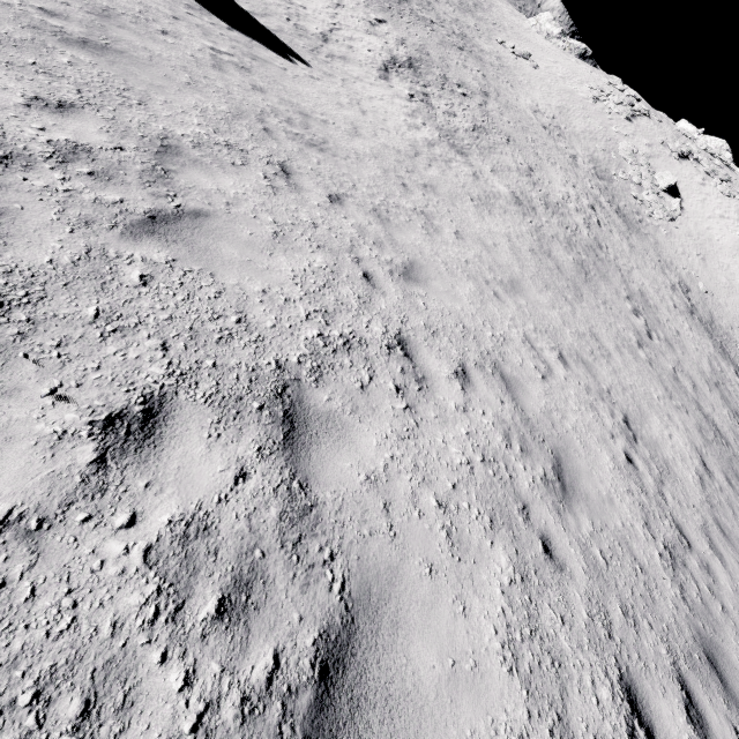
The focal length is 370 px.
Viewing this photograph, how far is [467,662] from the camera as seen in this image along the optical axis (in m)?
2.67

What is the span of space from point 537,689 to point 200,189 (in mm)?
6121

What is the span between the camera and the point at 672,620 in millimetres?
4547

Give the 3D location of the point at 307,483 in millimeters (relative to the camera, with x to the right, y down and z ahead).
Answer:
(-480, 883, 2869)

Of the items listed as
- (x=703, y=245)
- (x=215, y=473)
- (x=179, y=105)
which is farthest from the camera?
(x=703, y=245)

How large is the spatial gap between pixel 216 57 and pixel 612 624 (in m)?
12.3

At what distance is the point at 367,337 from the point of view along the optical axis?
460 cm

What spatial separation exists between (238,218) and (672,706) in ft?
23.1

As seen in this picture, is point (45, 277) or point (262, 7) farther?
point (262, 7)

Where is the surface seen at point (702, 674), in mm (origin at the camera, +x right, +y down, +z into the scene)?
(3796, 3481, 4211)

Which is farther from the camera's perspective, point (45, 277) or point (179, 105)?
point (179, 105)

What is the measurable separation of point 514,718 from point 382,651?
1145 mm

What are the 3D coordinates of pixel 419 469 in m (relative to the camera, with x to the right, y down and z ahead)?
(0.50, 0.99, 3.65)

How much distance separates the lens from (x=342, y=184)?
780 centimetres

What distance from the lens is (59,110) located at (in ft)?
13.6

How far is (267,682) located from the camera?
1983 mm

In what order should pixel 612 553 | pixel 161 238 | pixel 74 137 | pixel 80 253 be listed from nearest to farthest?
1. pixel 80 253
2. pixel 161 238
3. pixel 74 137
4. pixel 612 553

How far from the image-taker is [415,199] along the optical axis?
9906 millimetres

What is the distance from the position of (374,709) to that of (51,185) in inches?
191

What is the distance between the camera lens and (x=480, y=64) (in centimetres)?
2845

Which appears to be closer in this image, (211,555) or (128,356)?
(211,555)

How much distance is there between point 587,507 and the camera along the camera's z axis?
199 inches

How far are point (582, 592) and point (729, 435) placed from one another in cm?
1280
